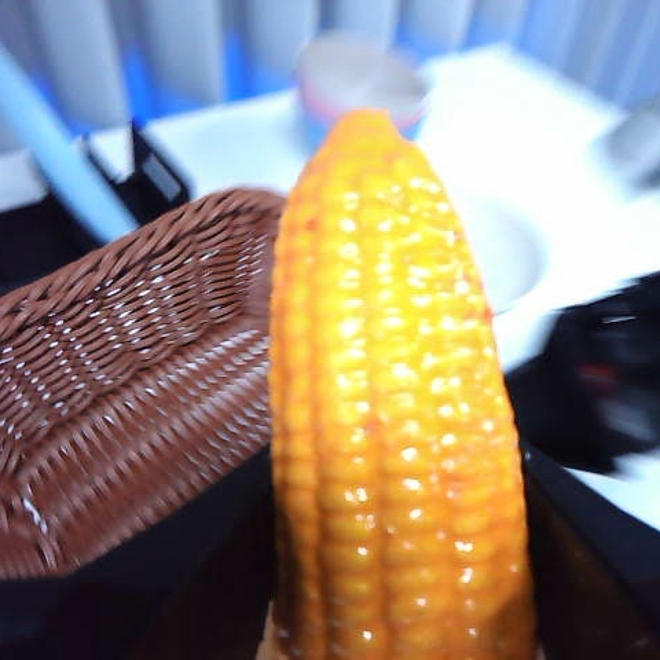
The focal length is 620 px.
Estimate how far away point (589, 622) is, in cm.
9.5
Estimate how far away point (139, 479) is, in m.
0.367
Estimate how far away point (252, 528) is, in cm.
10.1
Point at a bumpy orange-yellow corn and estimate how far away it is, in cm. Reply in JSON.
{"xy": [402, 502], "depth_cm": 9.3}
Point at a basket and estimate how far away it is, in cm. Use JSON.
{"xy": [107, 391], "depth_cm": 36.6}
